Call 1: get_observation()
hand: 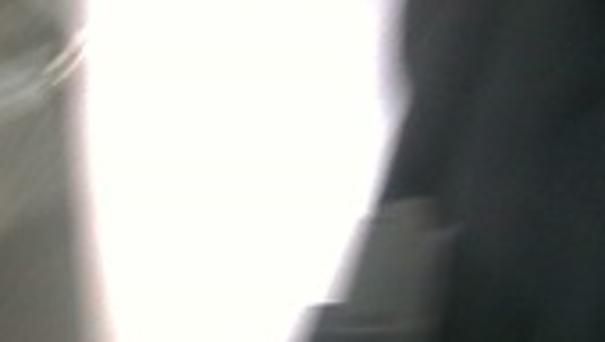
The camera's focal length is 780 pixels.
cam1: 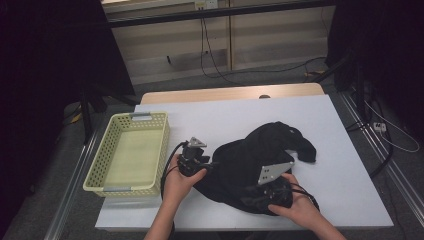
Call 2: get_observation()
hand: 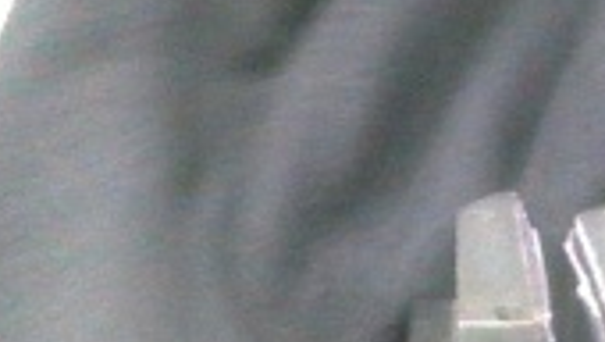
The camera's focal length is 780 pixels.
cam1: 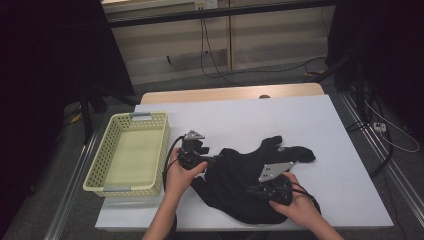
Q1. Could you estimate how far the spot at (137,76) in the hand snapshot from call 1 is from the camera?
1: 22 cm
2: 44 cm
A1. 1: 22 cm

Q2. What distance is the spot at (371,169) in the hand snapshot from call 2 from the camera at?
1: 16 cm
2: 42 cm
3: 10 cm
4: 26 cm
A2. 1: 16 cm

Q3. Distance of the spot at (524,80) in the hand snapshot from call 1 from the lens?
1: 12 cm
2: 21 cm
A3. 1: 12 cm

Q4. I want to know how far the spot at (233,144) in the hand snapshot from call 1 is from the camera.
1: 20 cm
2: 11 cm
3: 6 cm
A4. 1: 20 cm

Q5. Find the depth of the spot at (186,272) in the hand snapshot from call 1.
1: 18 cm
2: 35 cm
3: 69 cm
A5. 1: 18 cm

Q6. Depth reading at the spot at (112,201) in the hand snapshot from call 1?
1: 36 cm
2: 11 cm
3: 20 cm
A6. 3: 20 cm

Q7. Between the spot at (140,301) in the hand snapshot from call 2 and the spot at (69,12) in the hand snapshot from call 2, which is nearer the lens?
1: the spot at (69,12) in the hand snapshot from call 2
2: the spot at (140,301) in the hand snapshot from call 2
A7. 2: the spot at (140,301) in the hand snapshot from call 2

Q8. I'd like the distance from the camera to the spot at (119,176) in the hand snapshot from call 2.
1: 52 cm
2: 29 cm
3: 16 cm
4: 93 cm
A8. 3: 16 cm

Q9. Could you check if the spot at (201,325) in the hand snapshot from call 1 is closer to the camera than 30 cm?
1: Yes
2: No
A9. 1: Yes

